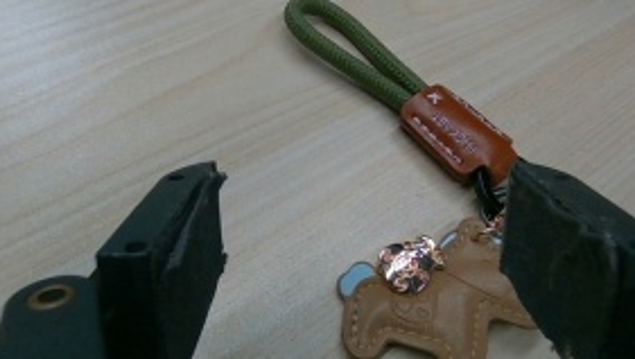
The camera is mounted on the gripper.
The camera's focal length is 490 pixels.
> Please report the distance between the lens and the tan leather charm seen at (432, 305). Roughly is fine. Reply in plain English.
Looking through the camera, the tan leather charm seen at (432, 305) is about 130mm away.
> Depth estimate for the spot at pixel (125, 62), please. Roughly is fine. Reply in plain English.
The spot at pixel (125, 62) is at a depth of 176mm.
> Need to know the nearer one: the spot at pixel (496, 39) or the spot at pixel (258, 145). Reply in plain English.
In this photo, of the spot at pixel (496, 39) and the spot at pixel (258, 145), the one closer to the camera is the spot at pixel (258, 145).
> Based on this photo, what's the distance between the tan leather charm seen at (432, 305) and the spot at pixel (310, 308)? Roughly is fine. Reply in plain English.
The straight-line distance between the tan leather charm seen at (432, 305) and the spot at pixel (310, 308) is 32mm.
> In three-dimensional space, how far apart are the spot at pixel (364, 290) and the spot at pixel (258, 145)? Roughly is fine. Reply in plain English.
Taking depth into account, the spot at pixel (364, 290) and the spot at pixel (258, 145) are 59mm apart.
